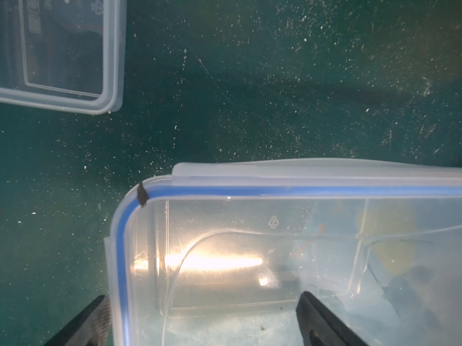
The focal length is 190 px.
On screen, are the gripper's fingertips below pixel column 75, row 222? Yes.
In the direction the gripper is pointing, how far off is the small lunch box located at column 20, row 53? 8.9 cm.
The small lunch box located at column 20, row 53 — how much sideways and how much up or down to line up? 12.2 cm left / 10.3 cm up.
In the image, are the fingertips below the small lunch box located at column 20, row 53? Yes.
